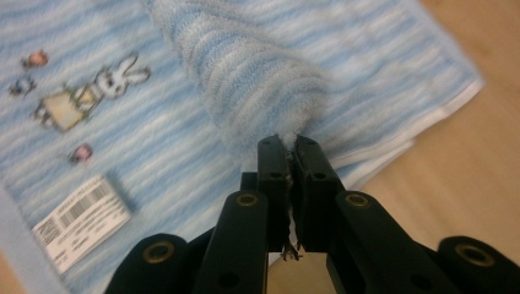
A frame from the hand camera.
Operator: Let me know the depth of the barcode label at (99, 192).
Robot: approx. 13.5 cm
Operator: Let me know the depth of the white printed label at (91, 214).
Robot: approx. 13.2 cm
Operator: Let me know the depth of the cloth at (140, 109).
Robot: approx. 14.8 cm
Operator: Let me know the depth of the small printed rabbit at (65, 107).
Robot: approx. 14.4 cm
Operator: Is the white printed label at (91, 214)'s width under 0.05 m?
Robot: yes
